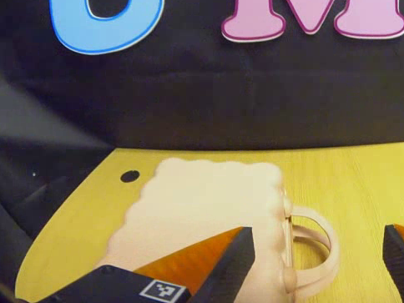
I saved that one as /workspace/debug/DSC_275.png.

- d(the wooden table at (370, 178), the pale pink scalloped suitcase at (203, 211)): 36.7 cm
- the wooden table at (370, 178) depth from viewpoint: 47.3 cm
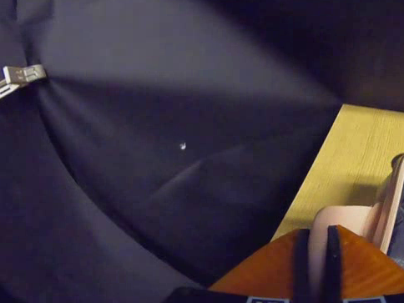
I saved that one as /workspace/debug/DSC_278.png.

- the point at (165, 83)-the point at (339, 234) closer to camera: the point at (339, 234)
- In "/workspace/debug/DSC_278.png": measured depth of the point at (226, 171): 45.6 cm
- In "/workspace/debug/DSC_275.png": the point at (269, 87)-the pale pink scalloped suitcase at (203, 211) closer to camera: the pale pink scalloped suitcase at (203, 211)
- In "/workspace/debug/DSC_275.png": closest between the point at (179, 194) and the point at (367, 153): the point at (179, 194)
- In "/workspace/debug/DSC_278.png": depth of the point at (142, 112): 35.4 cm
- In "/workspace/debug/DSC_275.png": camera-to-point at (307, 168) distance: 55.4 cm
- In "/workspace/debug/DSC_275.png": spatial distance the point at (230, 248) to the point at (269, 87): 47.1 cm
